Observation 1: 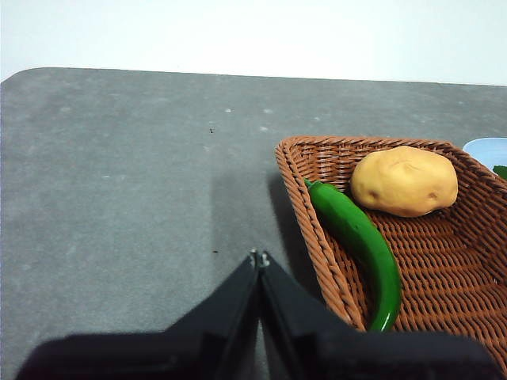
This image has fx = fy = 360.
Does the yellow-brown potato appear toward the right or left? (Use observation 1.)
right
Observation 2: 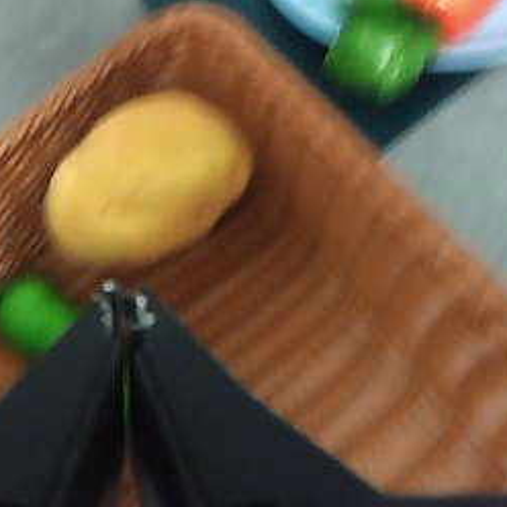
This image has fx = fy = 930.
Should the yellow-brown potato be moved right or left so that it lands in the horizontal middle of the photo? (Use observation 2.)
right
